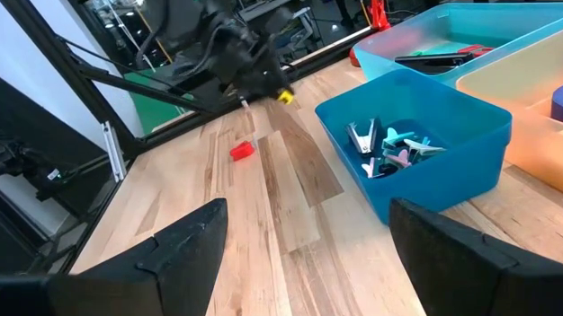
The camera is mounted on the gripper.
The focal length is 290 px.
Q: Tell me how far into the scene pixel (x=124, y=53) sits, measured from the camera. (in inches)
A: I'd say 146.0 inches.
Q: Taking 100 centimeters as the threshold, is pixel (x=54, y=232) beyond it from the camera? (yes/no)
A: Yes.
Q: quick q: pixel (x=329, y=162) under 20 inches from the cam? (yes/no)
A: Yes.
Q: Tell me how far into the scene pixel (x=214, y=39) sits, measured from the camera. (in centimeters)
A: Close to 36.9 centimeters.
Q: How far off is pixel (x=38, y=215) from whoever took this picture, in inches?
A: Depth: 109.8 inches.
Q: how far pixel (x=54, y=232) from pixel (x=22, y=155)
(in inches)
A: ~109.6 inches
